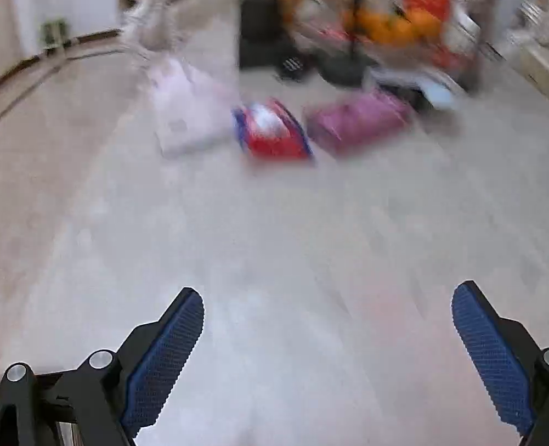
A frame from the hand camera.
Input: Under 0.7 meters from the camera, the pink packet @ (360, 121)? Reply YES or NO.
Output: YES
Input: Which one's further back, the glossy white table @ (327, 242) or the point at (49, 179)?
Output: point at (49, 179)
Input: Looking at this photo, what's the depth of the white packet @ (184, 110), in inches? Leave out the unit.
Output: 13.1
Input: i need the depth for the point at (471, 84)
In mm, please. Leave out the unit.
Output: 460
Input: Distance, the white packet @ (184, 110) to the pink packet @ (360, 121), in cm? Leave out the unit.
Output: 18.8
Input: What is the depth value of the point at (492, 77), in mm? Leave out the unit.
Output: 539
